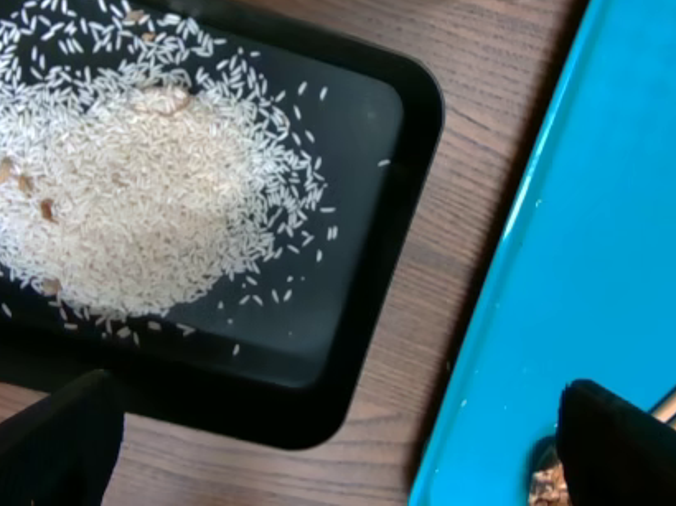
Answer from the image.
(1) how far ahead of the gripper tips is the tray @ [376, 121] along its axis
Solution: 7.1 in
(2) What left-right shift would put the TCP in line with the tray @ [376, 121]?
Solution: right by 0.6 in
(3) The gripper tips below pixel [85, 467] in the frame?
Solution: no
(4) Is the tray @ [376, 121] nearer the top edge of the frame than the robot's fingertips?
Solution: yes
